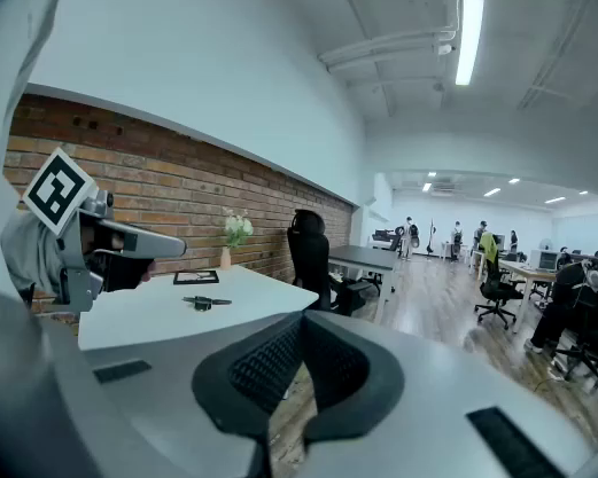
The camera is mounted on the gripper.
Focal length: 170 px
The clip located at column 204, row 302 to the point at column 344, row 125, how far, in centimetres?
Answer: That's roughly 237.1 cm.
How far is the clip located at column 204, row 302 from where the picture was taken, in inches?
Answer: It's 20.9 in away.
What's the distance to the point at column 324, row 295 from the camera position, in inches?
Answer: It's roughly 45.3 in from the lens.
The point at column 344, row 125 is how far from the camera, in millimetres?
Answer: 1935 mm, roughly.
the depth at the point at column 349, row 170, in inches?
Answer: It's about 86.9 in away.
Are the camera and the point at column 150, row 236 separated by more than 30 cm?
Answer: no
